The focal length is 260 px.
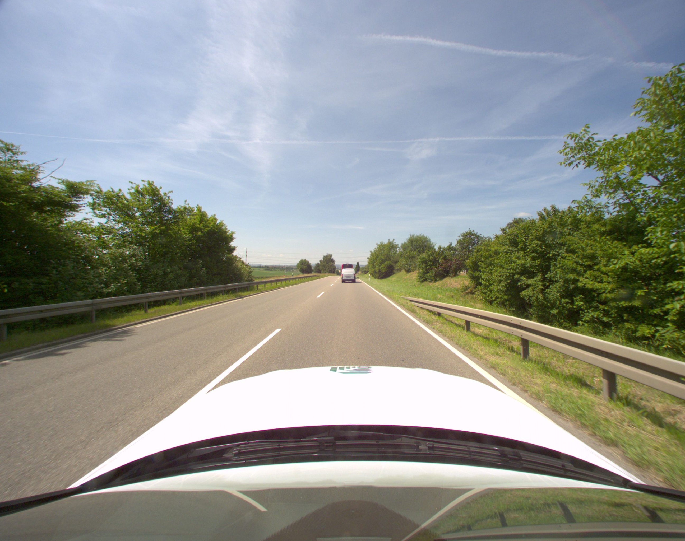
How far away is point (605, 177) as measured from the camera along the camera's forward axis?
5962mm

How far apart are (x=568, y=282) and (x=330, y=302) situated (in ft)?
28.6

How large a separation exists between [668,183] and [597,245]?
64.5 inches

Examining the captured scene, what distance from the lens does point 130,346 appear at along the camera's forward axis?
17.8ft

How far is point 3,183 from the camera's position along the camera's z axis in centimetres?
714

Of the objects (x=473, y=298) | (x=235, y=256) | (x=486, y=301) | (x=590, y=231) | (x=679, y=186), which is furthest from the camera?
(x=235, y=256)

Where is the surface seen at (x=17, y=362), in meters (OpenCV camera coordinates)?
(-5.82, 1.63, 4.52)

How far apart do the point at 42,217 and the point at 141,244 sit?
5338 mm

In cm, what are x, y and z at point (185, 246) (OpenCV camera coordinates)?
(-1095, -152, 1732)

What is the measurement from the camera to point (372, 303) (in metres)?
11.8

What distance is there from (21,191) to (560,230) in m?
16.5

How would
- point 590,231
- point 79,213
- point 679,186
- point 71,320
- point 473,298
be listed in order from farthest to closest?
point 473,298
point 79,213
point 71,320
point 590,231
point 679,186

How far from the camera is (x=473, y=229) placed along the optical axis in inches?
1866

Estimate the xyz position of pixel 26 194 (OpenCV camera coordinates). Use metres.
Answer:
(-9.31, -2.13, 7.45)

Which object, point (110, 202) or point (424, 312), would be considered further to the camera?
point (110, 202)

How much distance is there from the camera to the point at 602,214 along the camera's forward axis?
8191 millimetres

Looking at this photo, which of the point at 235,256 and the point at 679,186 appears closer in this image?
the point at 679,186

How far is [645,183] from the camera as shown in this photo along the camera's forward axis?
5626 millimetres

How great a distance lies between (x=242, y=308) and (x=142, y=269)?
6049 mm

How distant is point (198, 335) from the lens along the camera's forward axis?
627 centimetres

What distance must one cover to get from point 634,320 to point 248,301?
1412cm

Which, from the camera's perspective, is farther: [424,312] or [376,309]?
[376,309]

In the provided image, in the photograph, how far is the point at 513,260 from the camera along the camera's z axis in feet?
31.2
